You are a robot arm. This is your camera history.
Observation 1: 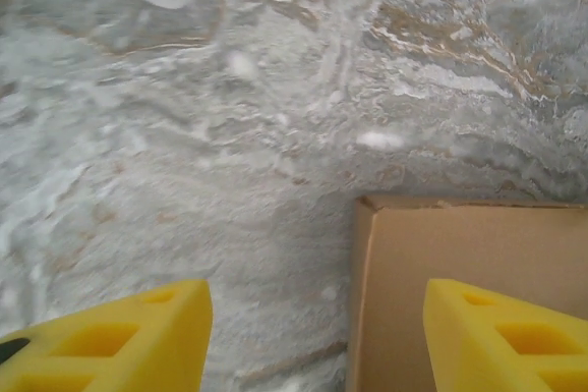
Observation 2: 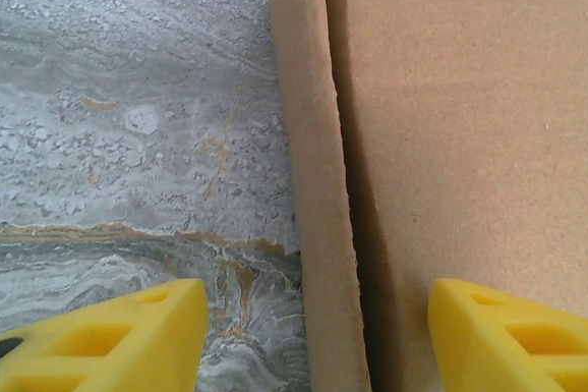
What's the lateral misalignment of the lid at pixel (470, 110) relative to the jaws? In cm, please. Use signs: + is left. -4.4
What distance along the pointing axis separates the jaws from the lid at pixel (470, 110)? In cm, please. 4.0
